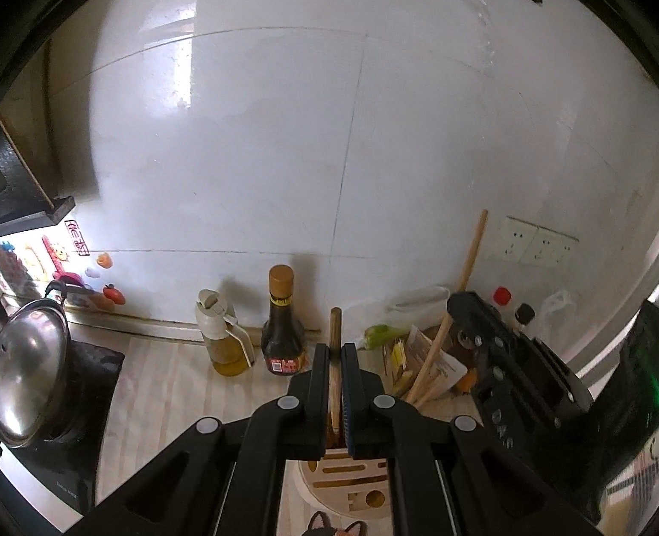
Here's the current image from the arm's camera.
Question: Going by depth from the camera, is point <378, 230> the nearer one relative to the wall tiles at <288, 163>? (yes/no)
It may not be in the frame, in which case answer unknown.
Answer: no

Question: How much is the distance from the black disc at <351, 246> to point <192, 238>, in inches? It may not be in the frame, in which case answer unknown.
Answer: unknown

